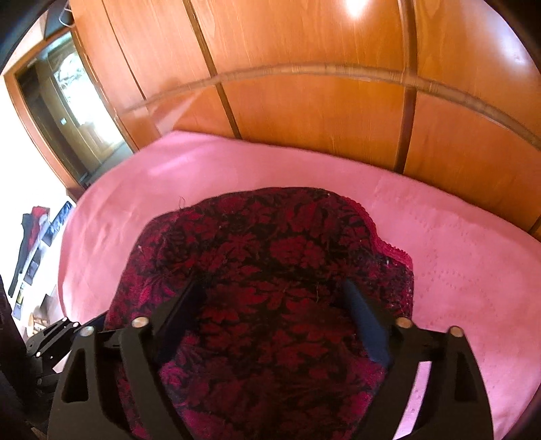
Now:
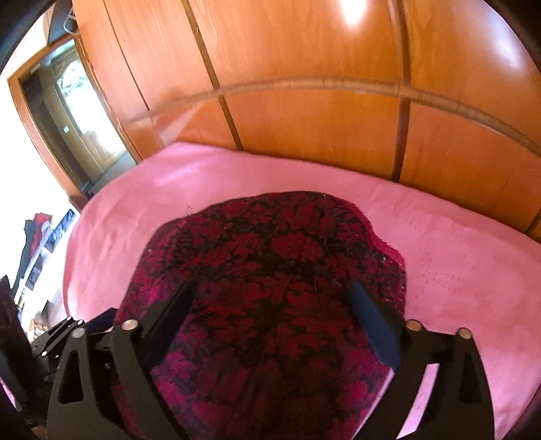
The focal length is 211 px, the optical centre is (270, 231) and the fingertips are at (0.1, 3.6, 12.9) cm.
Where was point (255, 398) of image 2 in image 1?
[249, 409]
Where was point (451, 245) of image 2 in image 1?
[457, 241]
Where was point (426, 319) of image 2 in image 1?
[429, 319]
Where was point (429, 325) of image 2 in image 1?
[432, 325]
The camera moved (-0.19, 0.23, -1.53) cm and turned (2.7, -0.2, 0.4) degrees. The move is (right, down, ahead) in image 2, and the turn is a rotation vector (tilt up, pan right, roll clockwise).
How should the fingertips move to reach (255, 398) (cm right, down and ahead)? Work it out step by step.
Same point in image 1: (249, 409)
Lens distortion: too large to triangulate
Depth by eye ~ 8.9 cm
Right of the camera ~ -0.8 cm
Down from the camera ~ 9.2 cm
From the fingertips = (right, down, depth) - fingertips = (-0.8, 9.2, 8.9) - (0.1, 3.6, 12.9) = (-0.9, 5.6, -4.0) cm
Between the fingers? no
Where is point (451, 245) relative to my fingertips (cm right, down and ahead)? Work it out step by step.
Same point in image 1: (457, 241)
Lens distortion: too large to triangulate
Depth by eye ~ 20.7 cm
Right of the camera ~ 24.6 cm
Down from the camera ~ 1.9 cm
From the fingertips = (right, down, depth) - fingertips = (24.6, 1.9, 20.7) - (0.1, 3.6, 12.9) = (24.5, -1.7, 7.8) cm
Between the fingers? no
